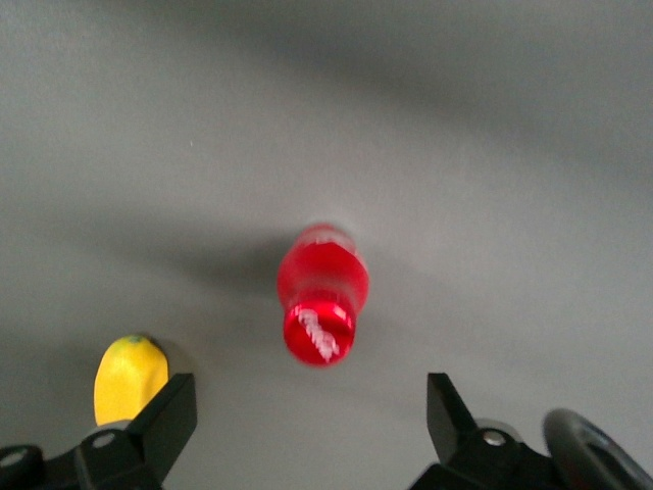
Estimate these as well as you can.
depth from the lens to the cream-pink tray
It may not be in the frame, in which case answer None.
None
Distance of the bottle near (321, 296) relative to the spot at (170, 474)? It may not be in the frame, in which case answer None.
approx 11.8 inches
